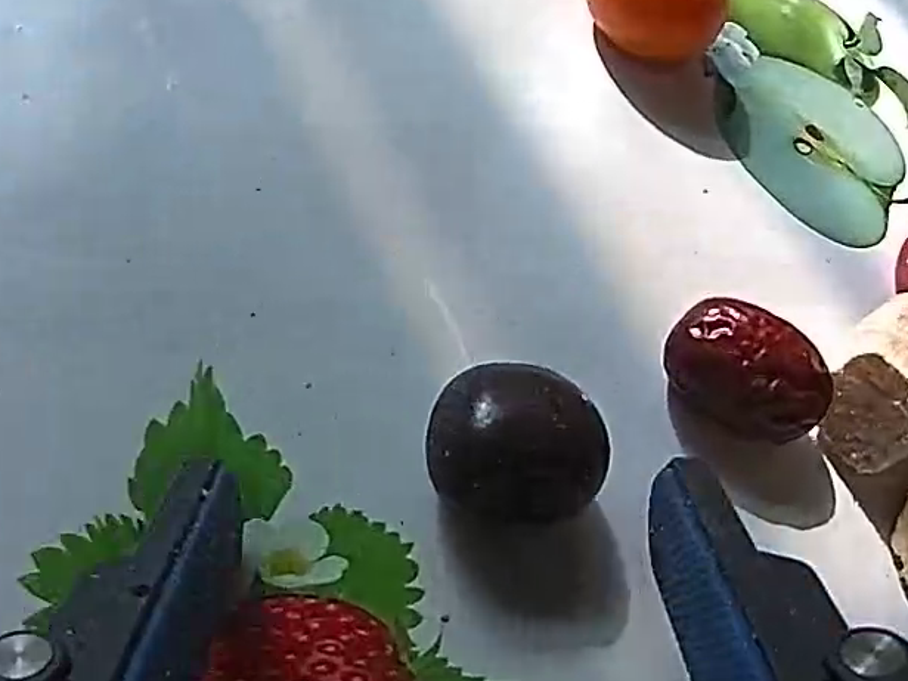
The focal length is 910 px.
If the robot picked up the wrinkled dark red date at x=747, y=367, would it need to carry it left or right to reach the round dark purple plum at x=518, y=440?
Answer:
Left.
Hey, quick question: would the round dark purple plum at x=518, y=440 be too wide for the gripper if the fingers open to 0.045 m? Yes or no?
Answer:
No.
